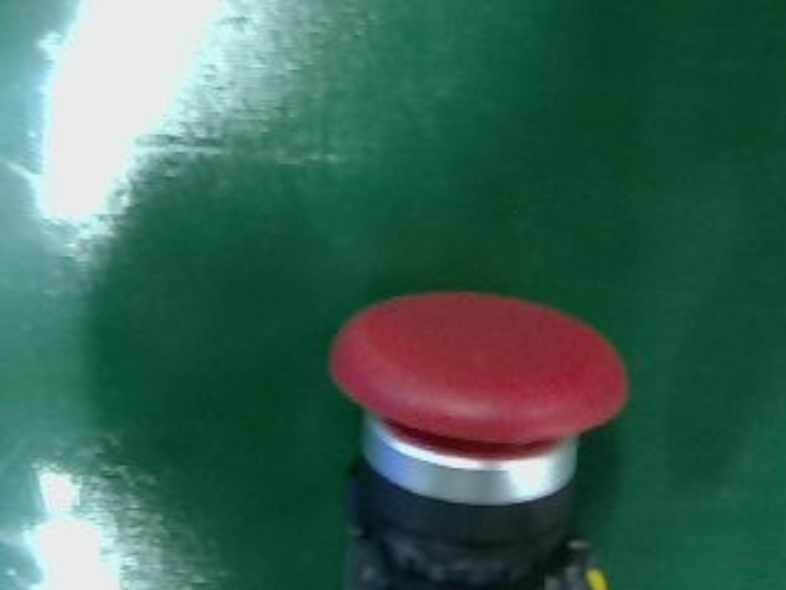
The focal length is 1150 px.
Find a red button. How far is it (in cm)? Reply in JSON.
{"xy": [478, 372], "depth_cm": 16.3}
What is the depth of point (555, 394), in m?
0.162
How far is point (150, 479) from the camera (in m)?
0.183
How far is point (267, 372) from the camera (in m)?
0.178
